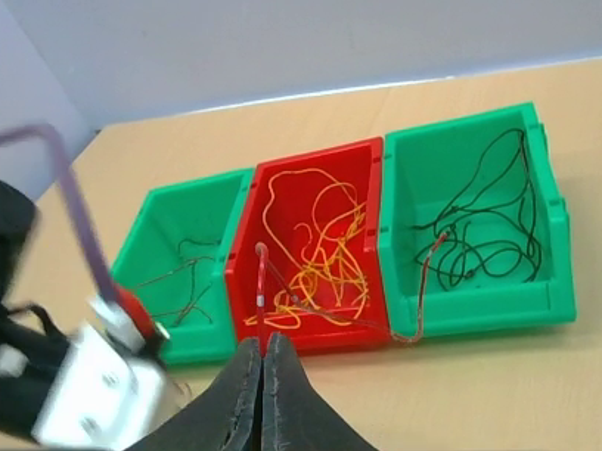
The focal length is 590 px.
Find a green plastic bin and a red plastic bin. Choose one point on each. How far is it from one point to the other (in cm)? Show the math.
Green plastic bin: at (472, 176), depth ≈ 49.1 cm
Red plastic bin: at (354, 164), depth ≈ 50.8 cm
Offset in the image plane ≈ 9.9 cm
Depth offset = 50.8 - 49.1 = 1.7 cm
Straight-line distance = √(offset in the image plane² + depth offset²) = √(9.9² + 1.7²) = 10.0 cm
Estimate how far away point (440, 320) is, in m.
0.40
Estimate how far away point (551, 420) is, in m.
0.36
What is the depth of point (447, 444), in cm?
37.1
